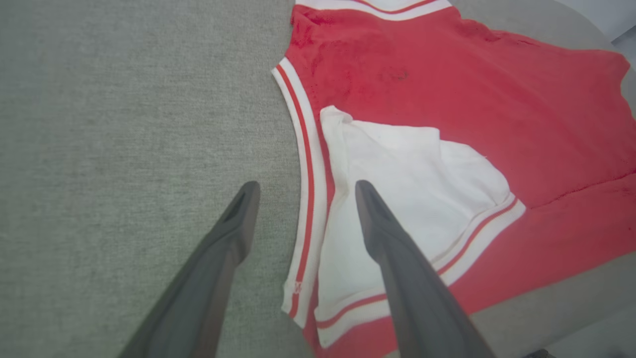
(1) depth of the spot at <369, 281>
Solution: 12.8 centimetres.
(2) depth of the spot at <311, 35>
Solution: 18.1 centimetres.
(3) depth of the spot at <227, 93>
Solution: 15.7 centimetres.
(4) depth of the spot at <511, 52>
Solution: 25.6 centimetres.
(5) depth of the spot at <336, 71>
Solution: 17.4 centimetres.
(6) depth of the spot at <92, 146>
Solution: 12.7 centimetres.
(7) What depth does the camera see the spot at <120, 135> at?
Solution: 13.2 centimetres.
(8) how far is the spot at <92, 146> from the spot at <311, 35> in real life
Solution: 15.6 centimetres.
